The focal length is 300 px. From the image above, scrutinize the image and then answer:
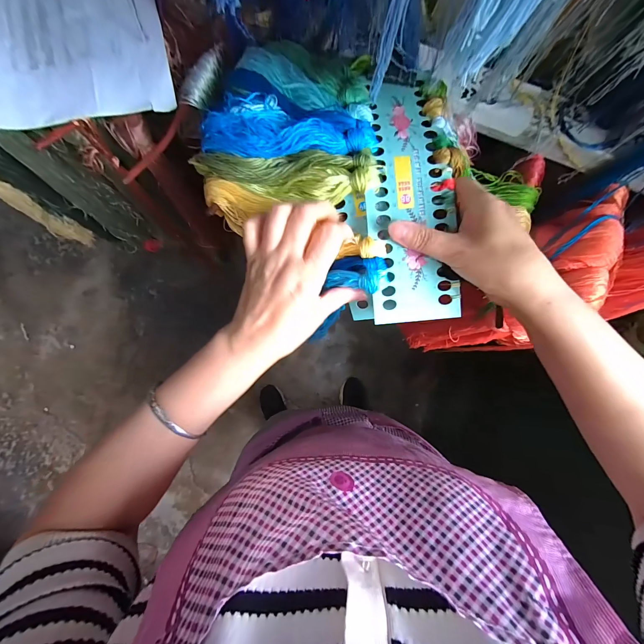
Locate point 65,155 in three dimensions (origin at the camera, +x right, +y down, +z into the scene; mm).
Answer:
(-453, -294, 529)

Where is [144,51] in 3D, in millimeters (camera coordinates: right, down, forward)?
(-203, -308, 342)

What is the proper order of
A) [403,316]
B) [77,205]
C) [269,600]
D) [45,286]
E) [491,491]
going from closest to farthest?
1. [269,600]
2. [491,491]
3. [403,316]
4. [77,205]
5. [45,286]

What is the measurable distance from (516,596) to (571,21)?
15.50 inches

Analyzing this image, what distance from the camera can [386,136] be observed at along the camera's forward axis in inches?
11.15

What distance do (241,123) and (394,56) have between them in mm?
165

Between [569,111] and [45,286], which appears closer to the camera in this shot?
[569,111]

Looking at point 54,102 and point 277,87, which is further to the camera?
point 54,102

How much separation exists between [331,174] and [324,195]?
0.02 meters

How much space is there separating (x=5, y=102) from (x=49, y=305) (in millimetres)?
1206

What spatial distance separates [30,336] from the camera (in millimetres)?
1218

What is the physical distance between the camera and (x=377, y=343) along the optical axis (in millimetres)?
1358

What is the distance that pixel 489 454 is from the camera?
0.82 m

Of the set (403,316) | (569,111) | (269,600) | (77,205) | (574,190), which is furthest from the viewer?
(77,205)

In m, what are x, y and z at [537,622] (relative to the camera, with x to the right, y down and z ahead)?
(0.105, 0.147, 0.147)

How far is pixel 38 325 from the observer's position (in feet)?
4.00

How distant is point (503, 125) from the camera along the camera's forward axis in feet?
1.10

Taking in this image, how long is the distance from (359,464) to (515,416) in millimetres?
706

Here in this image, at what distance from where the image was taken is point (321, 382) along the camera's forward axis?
1.30 meters

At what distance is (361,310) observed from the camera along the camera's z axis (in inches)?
12.95

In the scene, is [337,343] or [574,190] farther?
[337,343]

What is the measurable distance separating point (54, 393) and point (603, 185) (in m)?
1.70

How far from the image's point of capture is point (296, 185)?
293mm
